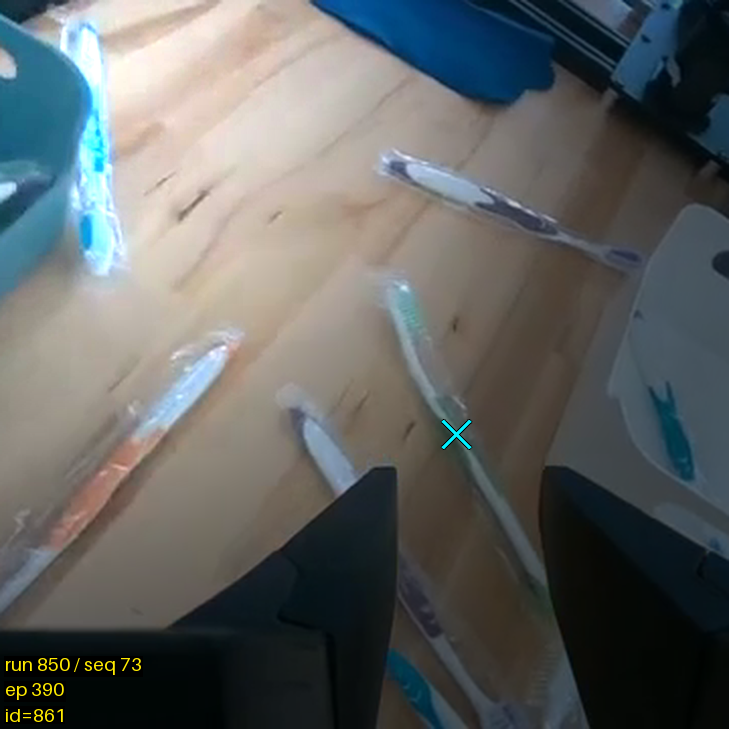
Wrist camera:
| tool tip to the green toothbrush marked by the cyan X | 22.4 cm |
